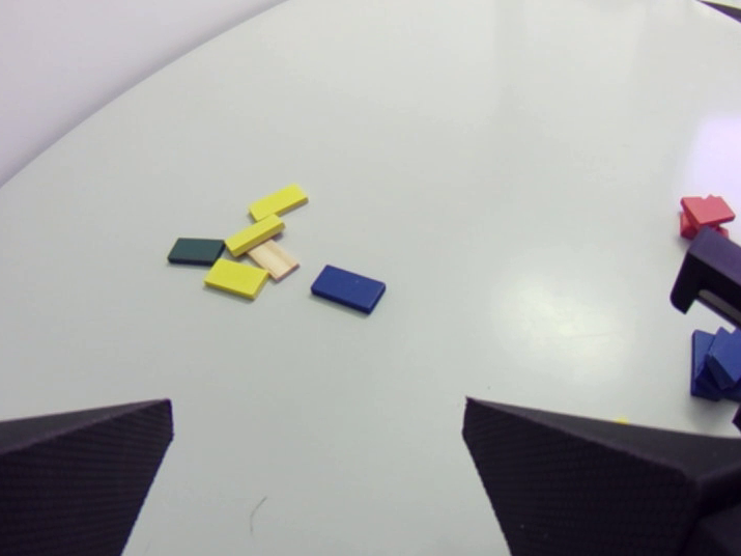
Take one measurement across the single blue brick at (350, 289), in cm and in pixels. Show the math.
Actual size ~ 4.2 cm
Opposite edges: (316, 277), (378, 300)
Size in pixels = sqrt((378 - 316)**2 + (300 - 277)**2) = 66 px
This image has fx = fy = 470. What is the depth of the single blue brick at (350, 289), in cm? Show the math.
Distance = focal length * actual size / size in pixels = 470 * 4.2 / 66 = 29.9 cm
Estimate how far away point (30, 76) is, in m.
0.499
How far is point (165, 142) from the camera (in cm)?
46.1
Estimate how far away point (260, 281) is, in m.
0.303
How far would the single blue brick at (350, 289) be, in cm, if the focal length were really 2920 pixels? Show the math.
Distance = focal length * actual size / size in pixels = 2920 * 4.2 / 66 = 185.8 cm
